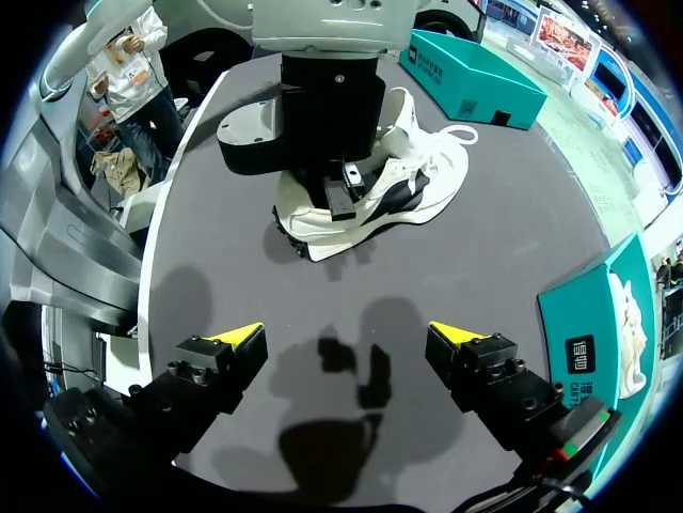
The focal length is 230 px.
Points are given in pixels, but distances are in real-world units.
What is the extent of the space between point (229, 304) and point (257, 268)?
6.1 cm

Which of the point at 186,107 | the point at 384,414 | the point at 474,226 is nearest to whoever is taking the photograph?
the point at 384,414

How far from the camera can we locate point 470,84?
0.32 meters

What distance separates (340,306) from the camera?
26.1cm

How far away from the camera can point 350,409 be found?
0.21 m

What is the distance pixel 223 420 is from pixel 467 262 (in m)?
0.39

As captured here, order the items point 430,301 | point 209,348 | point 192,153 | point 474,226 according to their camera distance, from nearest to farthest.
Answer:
point 209,348, point 430,301, point 474,226, point 192,153

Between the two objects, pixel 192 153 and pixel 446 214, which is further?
pixel 192 153

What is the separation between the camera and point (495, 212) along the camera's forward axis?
0.31 metres

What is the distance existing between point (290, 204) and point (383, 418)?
0.26m

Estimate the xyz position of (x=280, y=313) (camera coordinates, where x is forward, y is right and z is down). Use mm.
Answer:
(258, -80, 82)

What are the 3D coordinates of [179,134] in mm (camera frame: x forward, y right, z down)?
(966, -1003, -674)

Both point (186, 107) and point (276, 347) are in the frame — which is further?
point (186, 107)

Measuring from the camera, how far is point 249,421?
0.20 meters

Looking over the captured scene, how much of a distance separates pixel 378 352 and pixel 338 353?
4.5 centimetres

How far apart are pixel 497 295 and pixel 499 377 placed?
0.837ft

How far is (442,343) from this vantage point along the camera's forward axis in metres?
0.09

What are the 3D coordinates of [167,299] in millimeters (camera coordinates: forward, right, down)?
(263, -278, 84)

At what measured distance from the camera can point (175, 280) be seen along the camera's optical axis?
27.6 cm

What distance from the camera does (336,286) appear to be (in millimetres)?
270

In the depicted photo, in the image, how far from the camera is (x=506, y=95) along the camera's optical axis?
1.084 feet

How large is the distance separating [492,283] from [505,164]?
0.883 ft

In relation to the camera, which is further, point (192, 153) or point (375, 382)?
point (192, 153)
